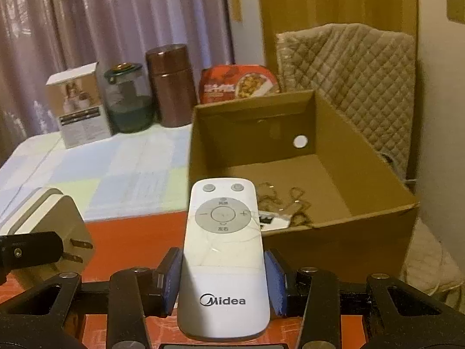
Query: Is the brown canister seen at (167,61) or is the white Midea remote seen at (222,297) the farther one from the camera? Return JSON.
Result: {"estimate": "brown canister"}
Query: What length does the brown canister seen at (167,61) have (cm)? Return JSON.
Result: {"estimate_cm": 20.3}
